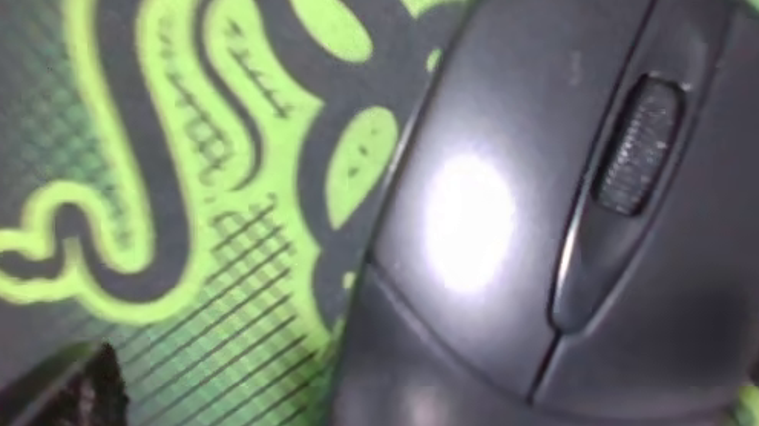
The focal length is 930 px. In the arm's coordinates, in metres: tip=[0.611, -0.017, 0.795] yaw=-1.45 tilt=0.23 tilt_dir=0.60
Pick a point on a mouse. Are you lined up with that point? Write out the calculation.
Mouse: pixel (609, 176)
Where the gripper would land: (470, 373)
Error right in the picture ≈ 0.019 m
Error up in the picture ≈ 0.028 m
Picture right, in the arm's axes = (cos(yaw), sin(yaw)) = (cos(-1.45), sin(-1.45)) = (0.121, -0.993)
Picture up, in the arm's axes = (-sin(yaw), cos(yaw)) = (0.993, 0.121)
Move = error right · picture right + error up · picture up = 0.019 · (0.121, -0.993) + 0.028 · (0.993, 0.121) = (0.030, -0.015) m
Goal = tip + move = (0.611, -0.017) + (0.030, -0.015) = (0.641, -0.032) m
Length of the move = √(0.030² + (-0.015)²) = 0.034 m
Lined up (within 0.02 m)? 0.034 ≥ 0.02, so no
